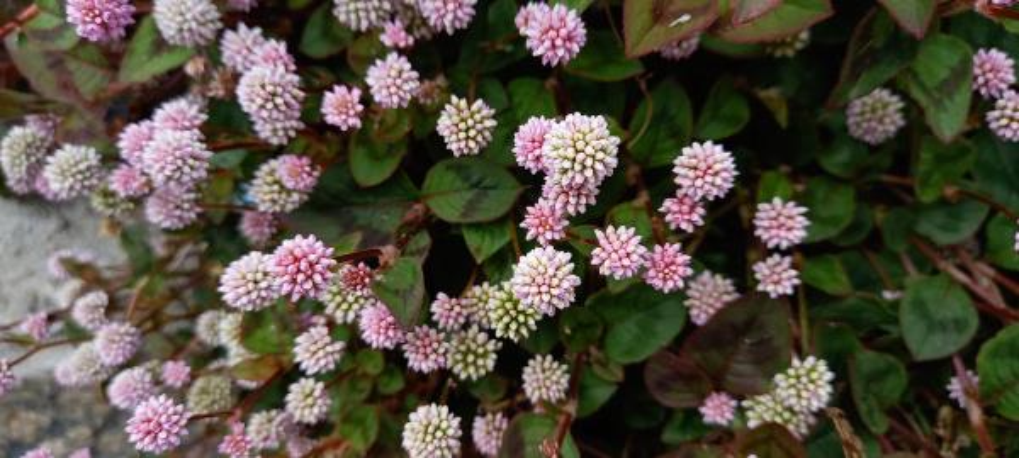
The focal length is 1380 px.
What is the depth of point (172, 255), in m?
0.240
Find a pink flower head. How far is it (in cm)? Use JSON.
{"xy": [272, 102], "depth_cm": 20.3}
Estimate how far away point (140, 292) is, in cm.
23.2
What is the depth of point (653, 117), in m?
0.213
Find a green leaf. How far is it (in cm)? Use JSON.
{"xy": [943, 83], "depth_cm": 20.3}
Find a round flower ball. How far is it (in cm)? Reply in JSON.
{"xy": [875, 116], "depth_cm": 22.0}
